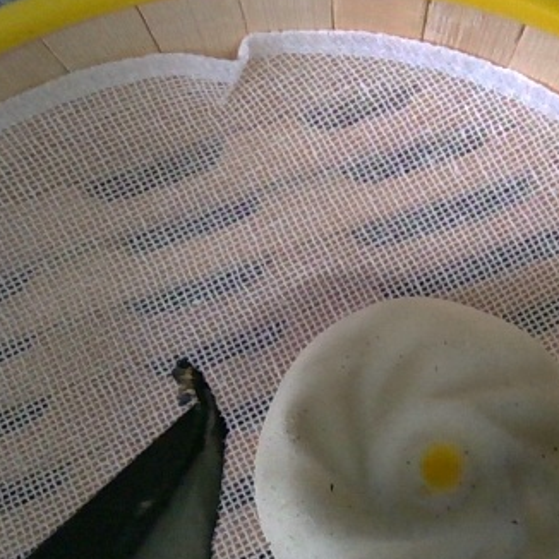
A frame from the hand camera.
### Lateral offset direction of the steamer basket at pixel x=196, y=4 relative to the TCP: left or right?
Left.

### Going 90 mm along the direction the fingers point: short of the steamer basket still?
Nope.

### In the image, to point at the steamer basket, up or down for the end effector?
Up.

